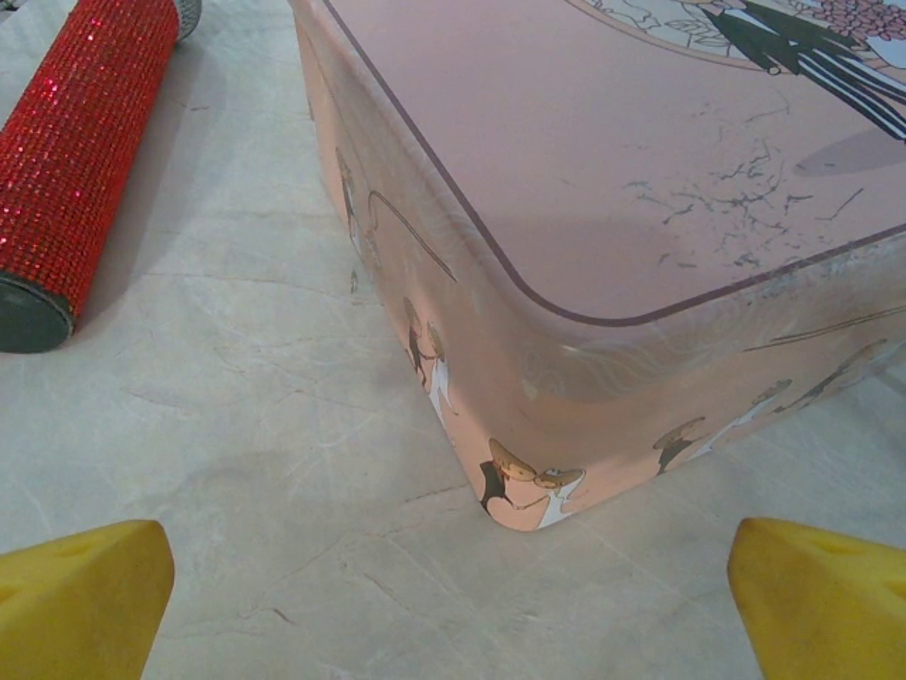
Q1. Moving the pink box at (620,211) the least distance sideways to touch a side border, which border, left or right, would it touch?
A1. right

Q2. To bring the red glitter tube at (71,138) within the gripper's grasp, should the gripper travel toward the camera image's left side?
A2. yes

